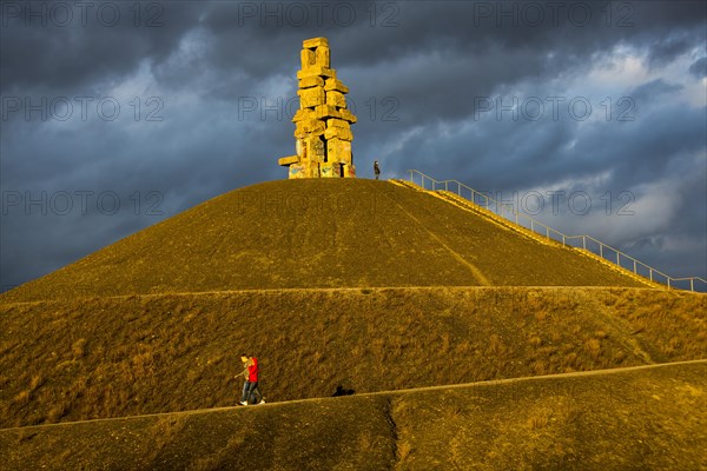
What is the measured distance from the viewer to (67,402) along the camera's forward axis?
1242 inches

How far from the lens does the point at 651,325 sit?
41.9 meters

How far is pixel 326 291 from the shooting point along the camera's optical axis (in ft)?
136

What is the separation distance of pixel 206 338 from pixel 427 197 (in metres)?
34.3

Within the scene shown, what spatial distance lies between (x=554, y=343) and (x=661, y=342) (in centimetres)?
676

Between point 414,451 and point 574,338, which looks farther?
point 574,338

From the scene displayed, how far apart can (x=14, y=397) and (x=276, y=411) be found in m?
14.1

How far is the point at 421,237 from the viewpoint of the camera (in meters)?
54.9

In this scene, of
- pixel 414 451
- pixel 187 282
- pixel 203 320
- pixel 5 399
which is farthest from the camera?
pixel 187 282

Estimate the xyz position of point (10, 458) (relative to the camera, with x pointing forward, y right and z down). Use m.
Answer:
(21.84, -9.85, 6.40)

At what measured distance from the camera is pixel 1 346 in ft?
117

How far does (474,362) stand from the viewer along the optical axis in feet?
117

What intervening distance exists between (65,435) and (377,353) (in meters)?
16.0

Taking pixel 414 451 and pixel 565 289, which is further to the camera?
pixel 565 289

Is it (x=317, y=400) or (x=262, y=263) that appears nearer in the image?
(x=317, y=400)

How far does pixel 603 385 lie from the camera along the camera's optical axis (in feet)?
84.3

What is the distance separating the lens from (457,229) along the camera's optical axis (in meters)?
58.3

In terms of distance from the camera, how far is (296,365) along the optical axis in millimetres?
34500

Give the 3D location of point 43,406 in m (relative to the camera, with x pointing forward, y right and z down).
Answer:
(31.33, -12.77, 7.05)

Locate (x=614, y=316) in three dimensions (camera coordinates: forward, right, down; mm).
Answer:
(42156, 14446, 4468)

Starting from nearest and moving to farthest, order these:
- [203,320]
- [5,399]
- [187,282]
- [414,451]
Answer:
[414,451]
[5,399]
[203,320]
[187,282]

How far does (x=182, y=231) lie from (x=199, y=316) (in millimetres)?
20451

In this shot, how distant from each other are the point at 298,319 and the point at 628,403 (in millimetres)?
18045
